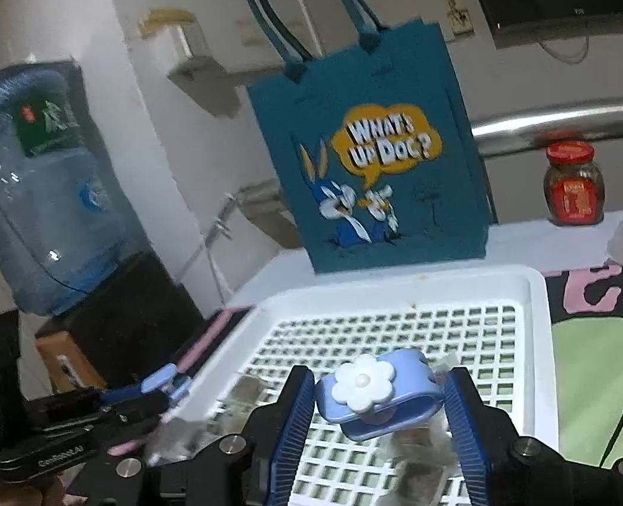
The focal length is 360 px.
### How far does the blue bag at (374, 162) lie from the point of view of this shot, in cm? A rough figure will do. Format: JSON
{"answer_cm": 44}

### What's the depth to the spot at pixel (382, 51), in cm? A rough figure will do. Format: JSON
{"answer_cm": 37}

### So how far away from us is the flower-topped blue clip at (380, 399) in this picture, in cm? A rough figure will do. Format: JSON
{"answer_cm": 10}

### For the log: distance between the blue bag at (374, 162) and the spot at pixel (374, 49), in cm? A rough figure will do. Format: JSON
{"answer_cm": 14}

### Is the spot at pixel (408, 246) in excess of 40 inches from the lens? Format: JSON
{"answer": false}

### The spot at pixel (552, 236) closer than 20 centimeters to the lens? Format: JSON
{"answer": false}

